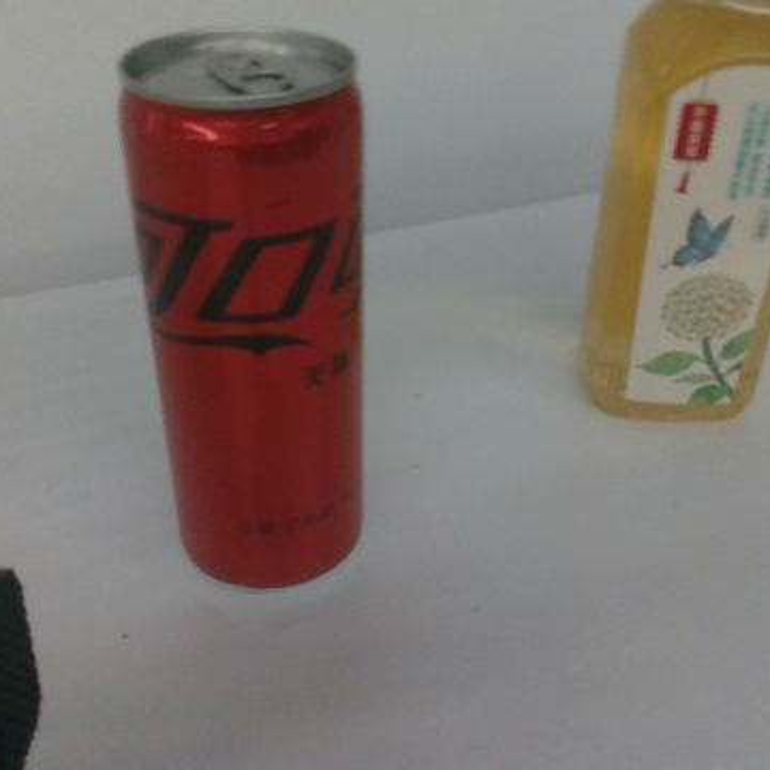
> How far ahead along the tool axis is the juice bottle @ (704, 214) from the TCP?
19.9 cm
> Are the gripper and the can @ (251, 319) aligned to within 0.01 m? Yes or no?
No
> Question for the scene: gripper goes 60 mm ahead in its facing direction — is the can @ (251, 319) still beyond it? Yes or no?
Yes
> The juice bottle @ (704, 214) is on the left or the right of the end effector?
Right
